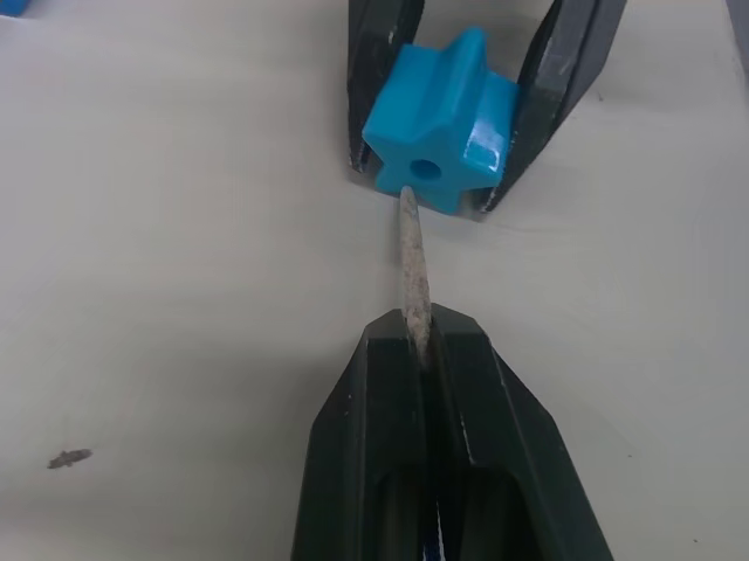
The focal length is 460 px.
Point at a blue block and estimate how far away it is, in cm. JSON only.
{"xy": [438, 127], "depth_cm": 9.3}
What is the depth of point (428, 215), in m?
0.116
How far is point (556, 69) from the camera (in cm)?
9.4
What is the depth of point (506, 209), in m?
0.117
